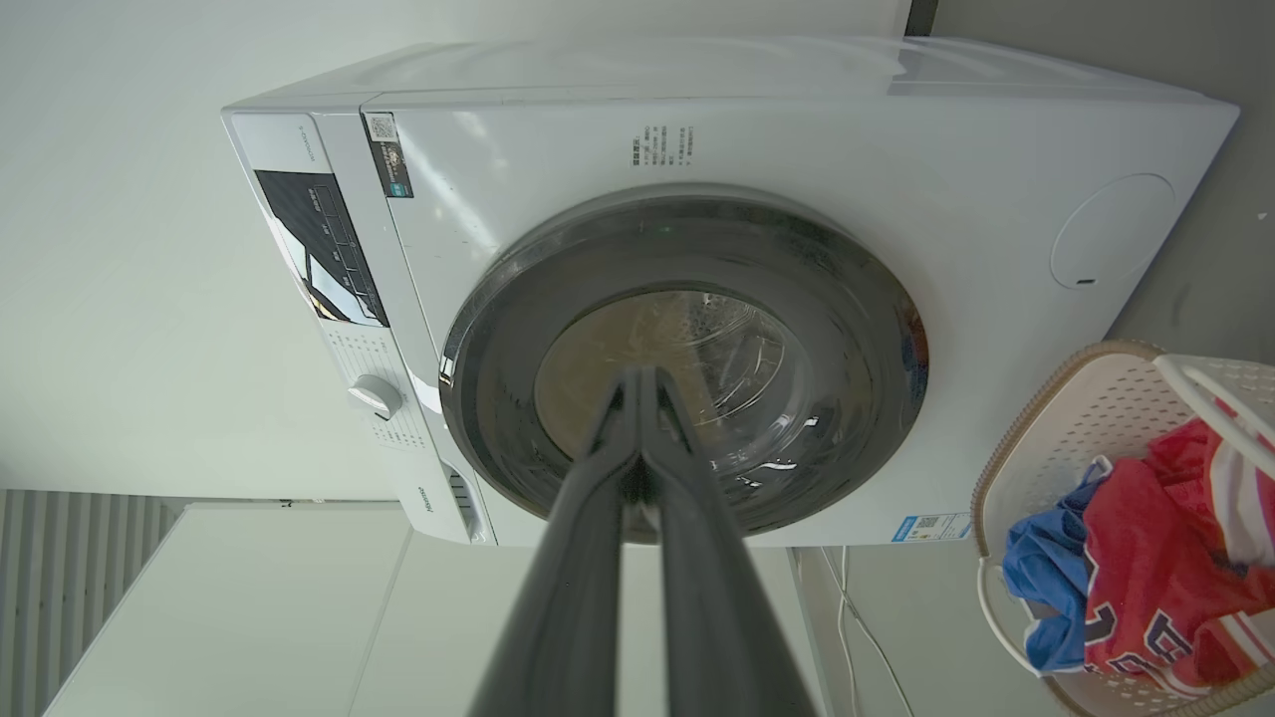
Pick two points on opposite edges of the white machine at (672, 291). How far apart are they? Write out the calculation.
Physical size ~ 80.9 cm
Opposite edges: (302, 291), (1131, 291)
Apparent size = 1131 - 302 = 829 px
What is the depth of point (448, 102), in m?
0.365
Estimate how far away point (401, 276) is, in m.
0.452
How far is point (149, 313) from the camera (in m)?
1.265
